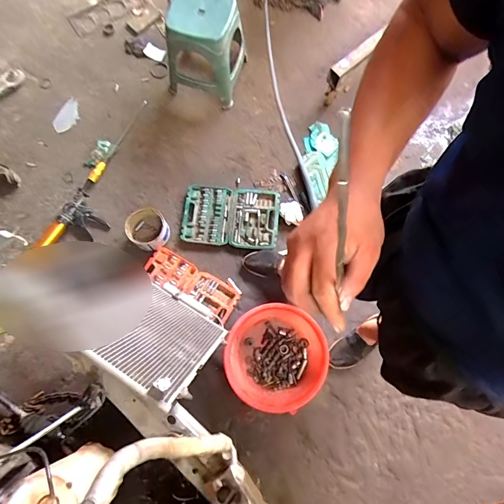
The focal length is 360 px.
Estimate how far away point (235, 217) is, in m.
1.493
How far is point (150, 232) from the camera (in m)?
1.429
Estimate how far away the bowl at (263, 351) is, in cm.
134.7
